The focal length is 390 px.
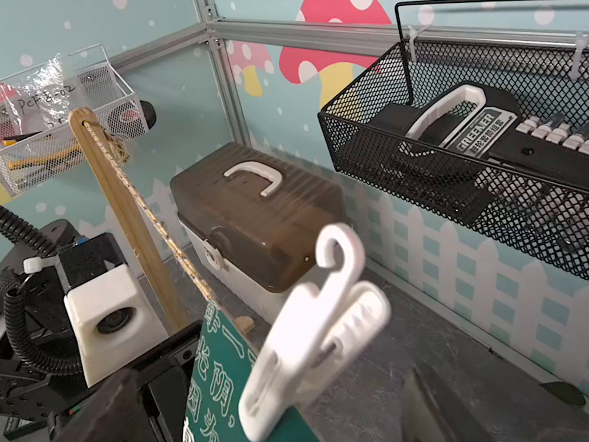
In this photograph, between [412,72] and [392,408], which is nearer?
[412,72]

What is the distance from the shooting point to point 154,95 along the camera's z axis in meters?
0.829

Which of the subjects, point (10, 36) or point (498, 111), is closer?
point (498, 111)

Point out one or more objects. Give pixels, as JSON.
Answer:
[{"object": "clothespin", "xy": [312, 329]}]

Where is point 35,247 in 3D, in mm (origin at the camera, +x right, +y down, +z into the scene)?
(-162, 15, 236)

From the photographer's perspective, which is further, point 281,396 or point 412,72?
point 412,72

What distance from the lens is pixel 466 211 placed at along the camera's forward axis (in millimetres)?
355

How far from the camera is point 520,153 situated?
34.5cm

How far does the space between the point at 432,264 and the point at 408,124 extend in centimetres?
33.0

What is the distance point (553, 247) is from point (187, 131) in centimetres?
78.4

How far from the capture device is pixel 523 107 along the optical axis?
0.411 m

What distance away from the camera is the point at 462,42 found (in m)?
0.414

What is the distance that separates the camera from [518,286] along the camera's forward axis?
23.04 inches

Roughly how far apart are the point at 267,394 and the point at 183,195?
621 millimetres

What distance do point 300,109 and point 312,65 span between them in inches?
4.07

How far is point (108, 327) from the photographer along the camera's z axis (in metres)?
0.204

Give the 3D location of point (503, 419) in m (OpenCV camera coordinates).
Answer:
(0.269, 0.236, 0.561)

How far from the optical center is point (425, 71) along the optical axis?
46.8cm
